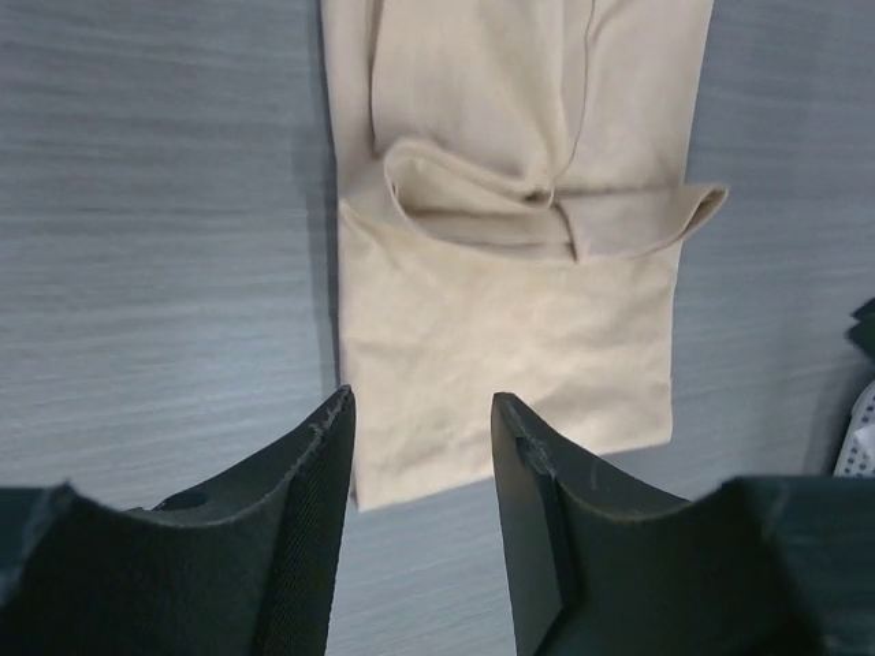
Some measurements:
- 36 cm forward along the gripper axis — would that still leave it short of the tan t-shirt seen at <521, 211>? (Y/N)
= N
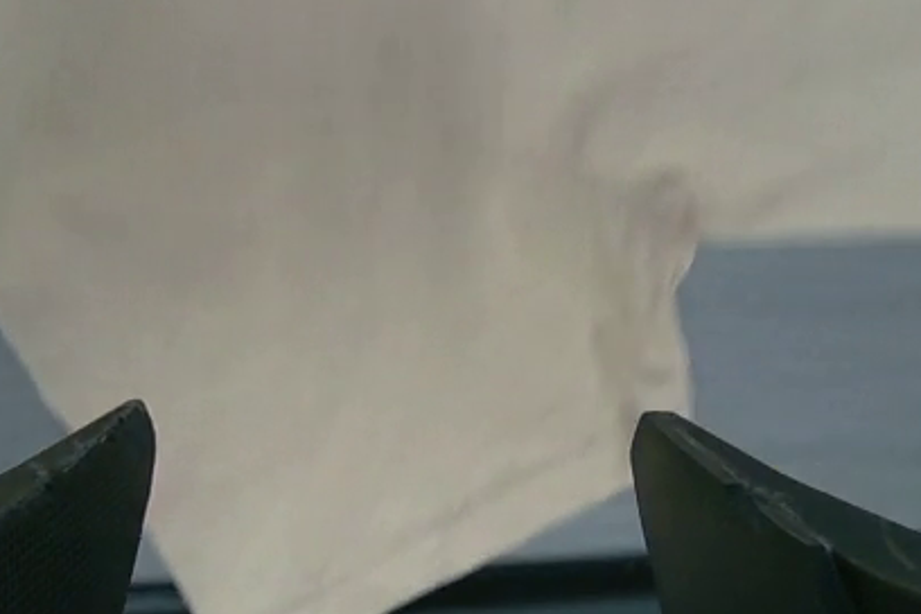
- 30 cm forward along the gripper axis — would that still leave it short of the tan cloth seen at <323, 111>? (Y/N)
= N
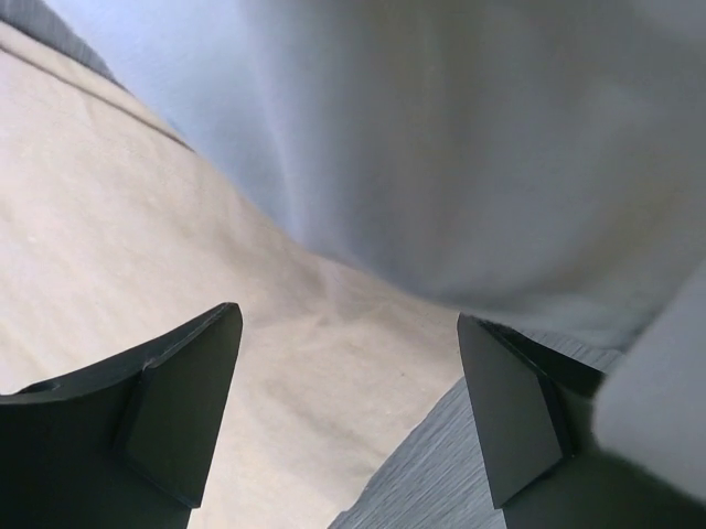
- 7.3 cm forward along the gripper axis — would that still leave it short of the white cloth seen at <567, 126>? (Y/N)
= N
